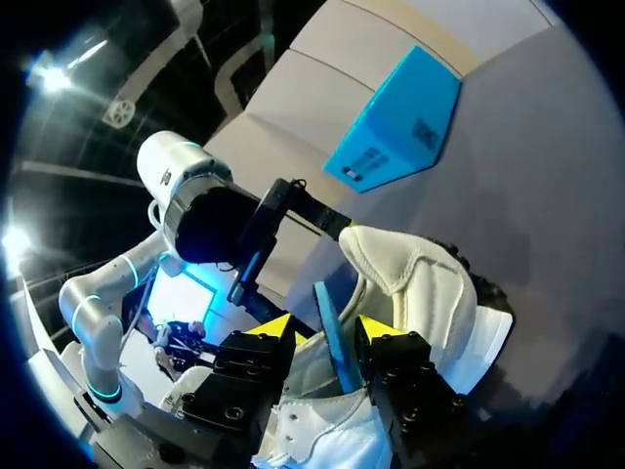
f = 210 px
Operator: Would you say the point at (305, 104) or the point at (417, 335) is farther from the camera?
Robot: point at (305, 104)
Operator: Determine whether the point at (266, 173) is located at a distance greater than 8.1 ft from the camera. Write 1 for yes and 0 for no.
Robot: 0
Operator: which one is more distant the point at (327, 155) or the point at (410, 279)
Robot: point at (327, 155)
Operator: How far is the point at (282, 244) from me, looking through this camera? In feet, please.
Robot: 5.4
